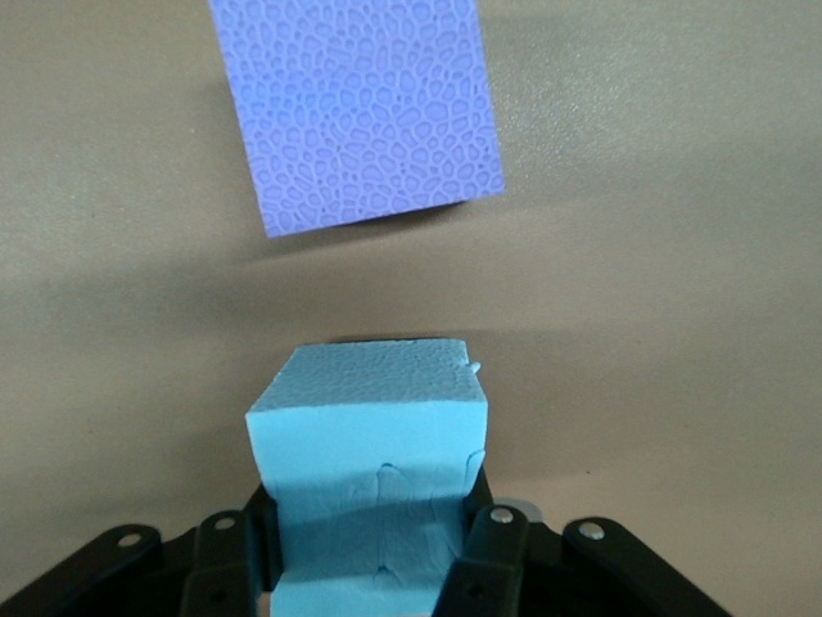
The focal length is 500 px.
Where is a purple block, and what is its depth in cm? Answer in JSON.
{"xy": [364, 99], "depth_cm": 11.9}
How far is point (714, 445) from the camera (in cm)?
19.7
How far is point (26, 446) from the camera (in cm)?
19.6
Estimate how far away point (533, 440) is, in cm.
19.6
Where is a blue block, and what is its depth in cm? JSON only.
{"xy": [366, 431], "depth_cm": 12.0}
